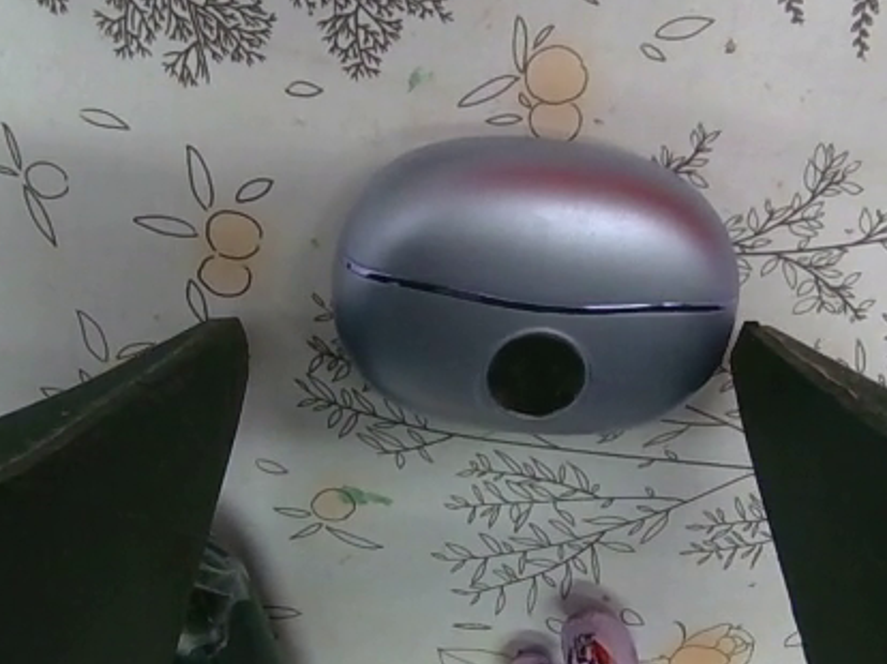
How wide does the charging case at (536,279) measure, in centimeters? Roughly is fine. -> About 6 cm, judging by the image.
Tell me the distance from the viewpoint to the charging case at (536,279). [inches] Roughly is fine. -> The depth is 5 in.
